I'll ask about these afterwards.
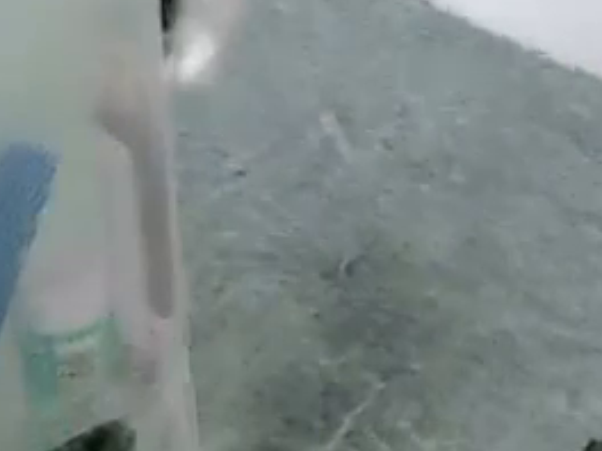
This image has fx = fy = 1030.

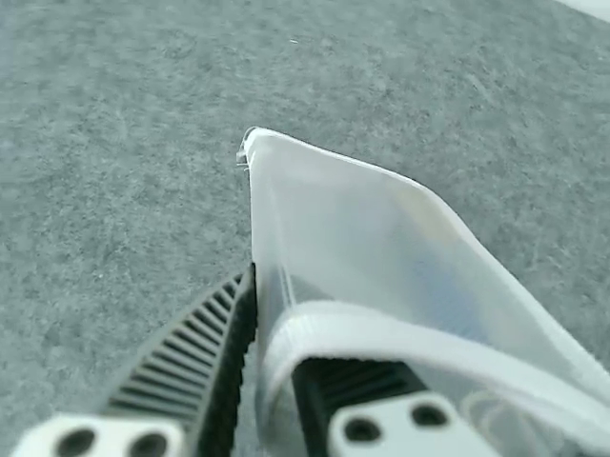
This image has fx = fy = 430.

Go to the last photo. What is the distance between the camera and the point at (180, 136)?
about 286 mm
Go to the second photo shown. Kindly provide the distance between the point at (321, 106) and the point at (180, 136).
about 101 mm
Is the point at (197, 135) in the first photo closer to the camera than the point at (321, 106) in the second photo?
nope
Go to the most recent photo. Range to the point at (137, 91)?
about 293 mm
